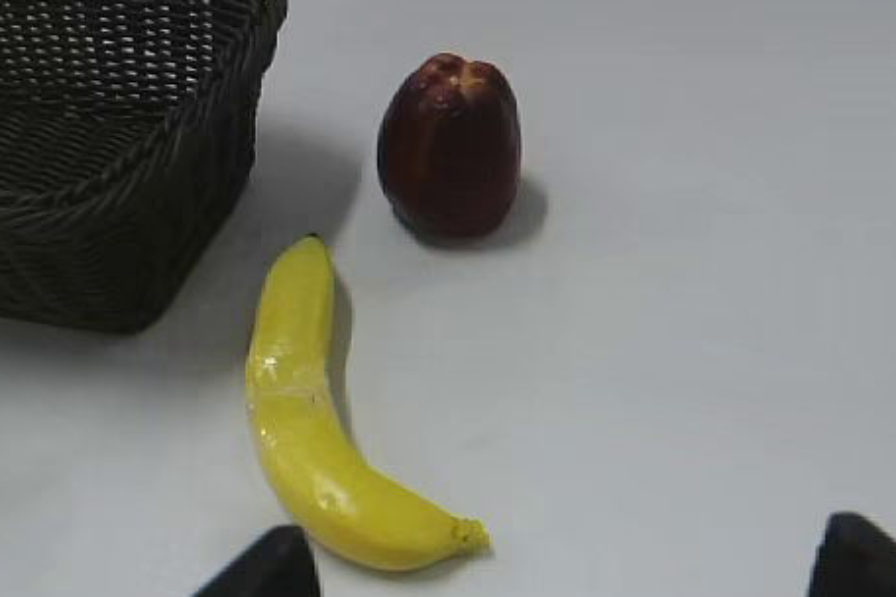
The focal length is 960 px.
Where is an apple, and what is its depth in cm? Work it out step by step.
Position in the image: (450, 150)
Opposite edges: (448, 54), (448, 236)
Size in pixels = 236 − 54 = 182 px
True size ≈ 8.9 cm
Distance = focal length × true size ÷ size in pixels = 960 × 8.9 ÷ 182 = 46.9 cm
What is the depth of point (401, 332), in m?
0.47
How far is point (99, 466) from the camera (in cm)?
41.3
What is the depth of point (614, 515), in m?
0.41
